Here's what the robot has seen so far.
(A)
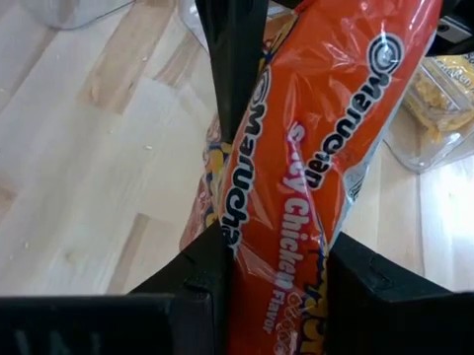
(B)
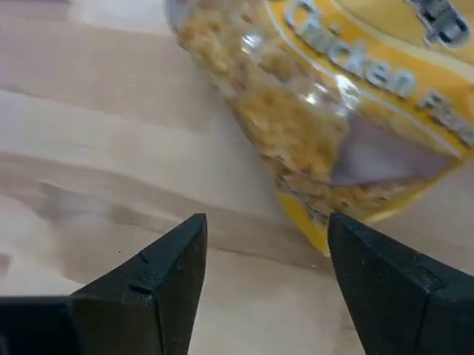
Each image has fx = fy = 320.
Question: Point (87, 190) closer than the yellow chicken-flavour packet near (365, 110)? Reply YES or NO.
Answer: NO

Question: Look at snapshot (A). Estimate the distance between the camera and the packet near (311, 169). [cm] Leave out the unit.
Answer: 7.2

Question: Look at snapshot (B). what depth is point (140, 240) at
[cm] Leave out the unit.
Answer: 15.9

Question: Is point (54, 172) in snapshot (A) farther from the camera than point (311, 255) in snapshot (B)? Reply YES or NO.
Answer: YES

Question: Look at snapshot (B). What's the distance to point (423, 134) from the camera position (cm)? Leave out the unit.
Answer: 9.1

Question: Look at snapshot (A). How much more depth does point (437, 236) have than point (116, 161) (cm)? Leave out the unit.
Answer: 5.2

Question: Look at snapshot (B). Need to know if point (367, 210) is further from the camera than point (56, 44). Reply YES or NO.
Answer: NO

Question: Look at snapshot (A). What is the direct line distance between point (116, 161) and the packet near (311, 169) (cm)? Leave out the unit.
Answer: 23.4

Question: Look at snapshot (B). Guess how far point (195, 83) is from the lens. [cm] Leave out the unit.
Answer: 15.7

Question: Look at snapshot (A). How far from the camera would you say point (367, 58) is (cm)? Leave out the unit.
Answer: 6.9

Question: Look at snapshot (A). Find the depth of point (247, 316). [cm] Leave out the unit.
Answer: 7.7

